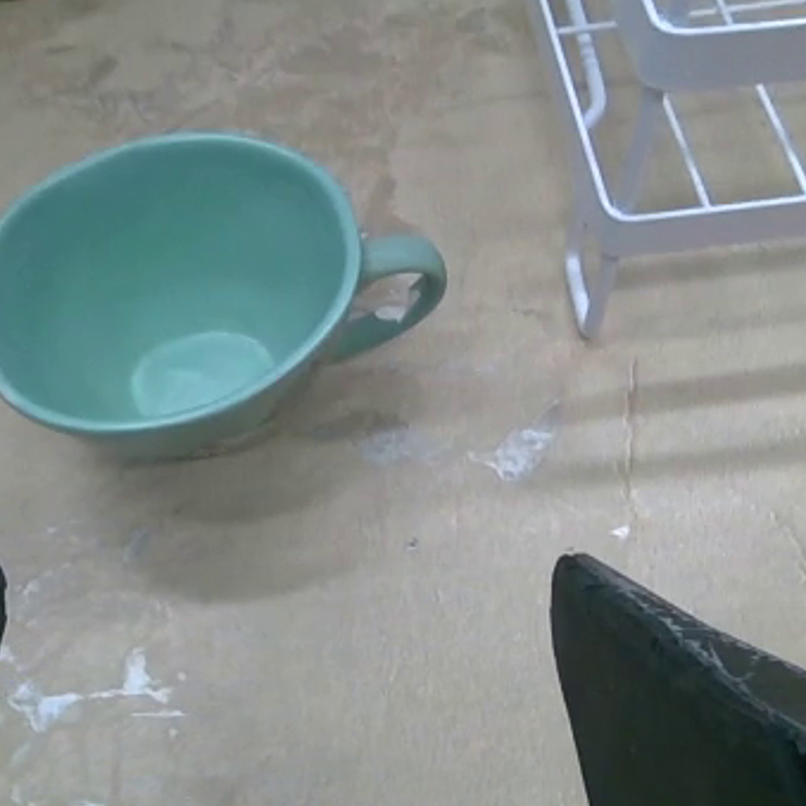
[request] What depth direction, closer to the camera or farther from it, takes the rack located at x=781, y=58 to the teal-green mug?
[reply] Farther
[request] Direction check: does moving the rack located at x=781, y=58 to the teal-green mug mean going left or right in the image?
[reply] Left
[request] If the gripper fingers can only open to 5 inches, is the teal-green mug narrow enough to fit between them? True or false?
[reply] True
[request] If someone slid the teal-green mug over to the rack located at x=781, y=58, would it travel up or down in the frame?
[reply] Up
